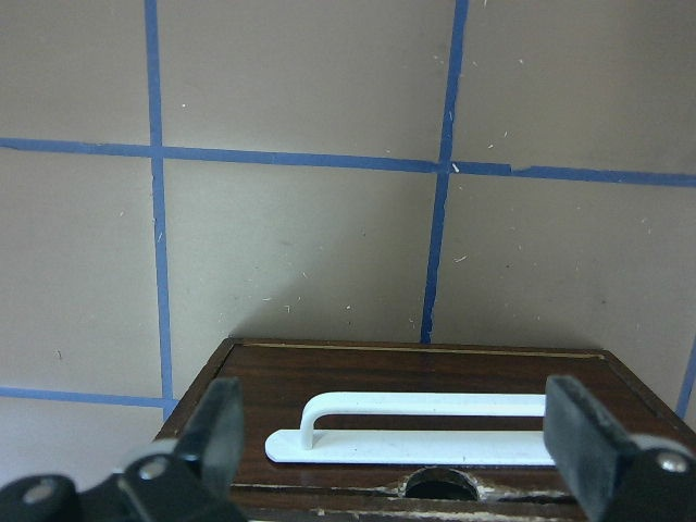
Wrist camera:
> Depth to the surface at <112, 495>, please. [cm] Number only.
9.4
> the camera and the surface at <117, 387> less than 100 cm apart? Yes or no?
Yes
> Of the two, the surface at <215, 432> and the surface at <23, 401>, which is closest to the camera?
surface at <215, 432>
> What's the distance from my viewpoint to the surface at <544, 107> in cm? Number only.
40.3
> Distance between the surface at <544, 107> and the surface at <23, 401> please
[cm] Number only.
54.6
> Please tell me the depth of the surface at <278, 160> as seen from the camera. [cm] Number only.
42.2
> i need the depth for the surface at <184, 70>
[cm] Number only.
40.6
